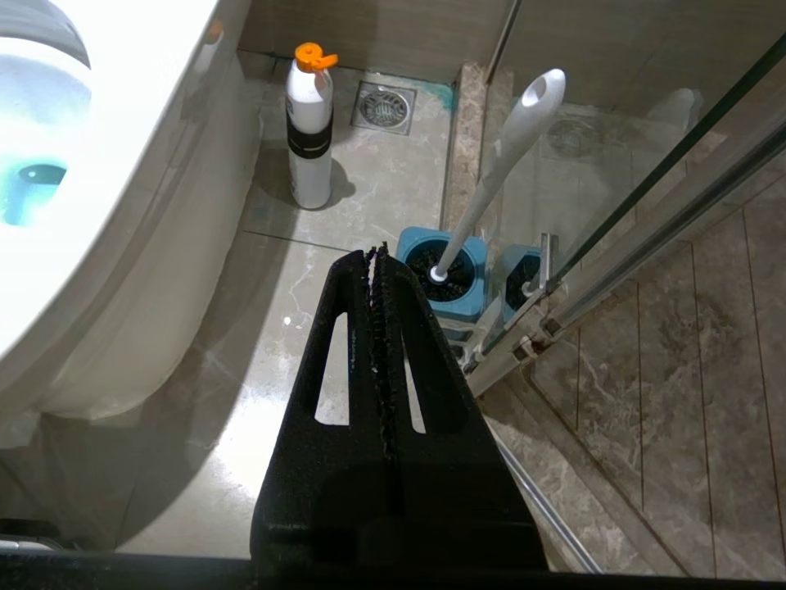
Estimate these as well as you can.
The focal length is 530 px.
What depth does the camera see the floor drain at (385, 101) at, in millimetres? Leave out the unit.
893

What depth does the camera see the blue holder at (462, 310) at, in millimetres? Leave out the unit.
554

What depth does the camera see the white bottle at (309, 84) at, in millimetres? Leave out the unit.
598

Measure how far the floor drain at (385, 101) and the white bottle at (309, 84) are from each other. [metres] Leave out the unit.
0.33

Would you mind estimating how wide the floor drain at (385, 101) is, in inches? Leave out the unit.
4

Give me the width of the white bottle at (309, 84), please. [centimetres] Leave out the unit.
5

